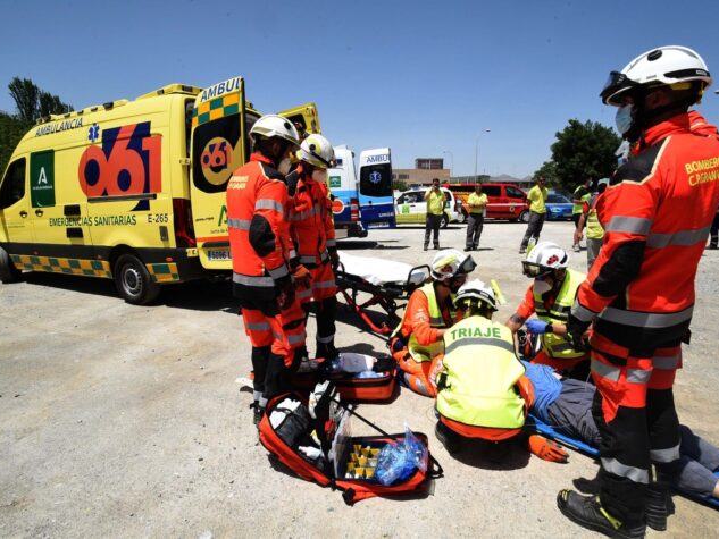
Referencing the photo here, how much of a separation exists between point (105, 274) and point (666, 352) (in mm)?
6891

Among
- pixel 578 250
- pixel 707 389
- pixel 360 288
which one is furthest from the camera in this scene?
pixel 578 250

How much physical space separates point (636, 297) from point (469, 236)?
9.34 meters

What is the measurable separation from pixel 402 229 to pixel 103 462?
16.9 meters

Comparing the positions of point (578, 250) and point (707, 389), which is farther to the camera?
point (578, 250)

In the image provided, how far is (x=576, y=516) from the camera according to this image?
2026 mm

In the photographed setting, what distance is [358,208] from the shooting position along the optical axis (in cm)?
1147

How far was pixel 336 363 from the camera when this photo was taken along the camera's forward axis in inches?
137

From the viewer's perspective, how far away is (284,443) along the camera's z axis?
2.34 metres

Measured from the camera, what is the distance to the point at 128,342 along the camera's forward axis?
469cm

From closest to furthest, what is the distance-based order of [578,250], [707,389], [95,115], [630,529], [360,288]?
[630,529] → [707,389] → [360,288] → [95,115] → [578,250]

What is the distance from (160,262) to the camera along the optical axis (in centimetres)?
542

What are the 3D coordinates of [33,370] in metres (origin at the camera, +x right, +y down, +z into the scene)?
(-3.34, 1.04, 3.98)

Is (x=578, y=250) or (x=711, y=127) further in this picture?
(x=578, y=250)

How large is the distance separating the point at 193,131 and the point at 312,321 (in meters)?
2.97

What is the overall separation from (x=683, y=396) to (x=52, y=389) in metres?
5.52

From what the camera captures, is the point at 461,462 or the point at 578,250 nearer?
the point at 461,462

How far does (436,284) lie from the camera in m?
3.28

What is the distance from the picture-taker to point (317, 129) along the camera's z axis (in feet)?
19.7

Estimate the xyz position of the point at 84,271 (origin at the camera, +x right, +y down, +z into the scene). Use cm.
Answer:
(-446, 4, 630)

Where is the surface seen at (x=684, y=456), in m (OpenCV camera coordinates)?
(1.73, 1.00, 2.11)

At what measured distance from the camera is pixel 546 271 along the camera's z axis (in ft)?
10.1

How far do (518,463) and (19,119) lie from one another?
2409 inches
